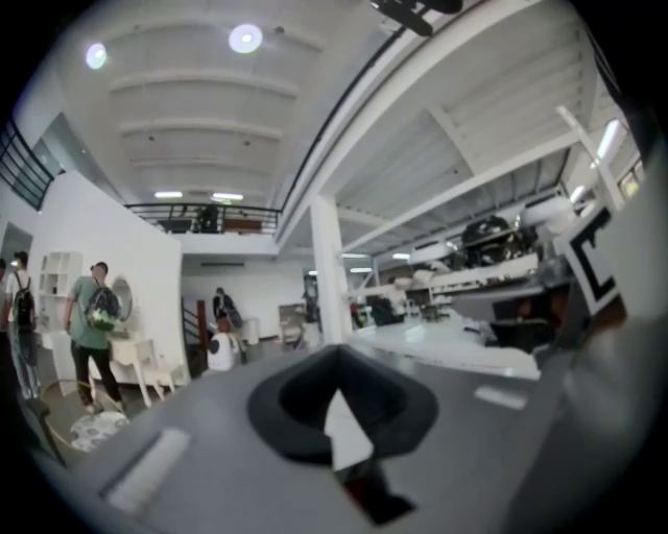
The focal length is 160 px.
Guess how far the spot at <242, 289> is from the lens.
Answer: Its depth is about 13.5ft.
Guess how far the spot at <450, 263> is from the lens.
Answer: Its depth is about 2.7ft.
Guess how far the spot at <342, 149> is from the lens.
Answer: Its depth is about 4.2ft.
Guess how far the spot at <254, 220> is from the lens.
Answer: Its depth is about 12.7ft.
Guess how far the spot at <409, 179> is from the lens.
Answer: Its depth is about 6.6ft.
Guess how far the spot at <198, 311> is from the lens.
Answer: Its depth is about 8.6ft.
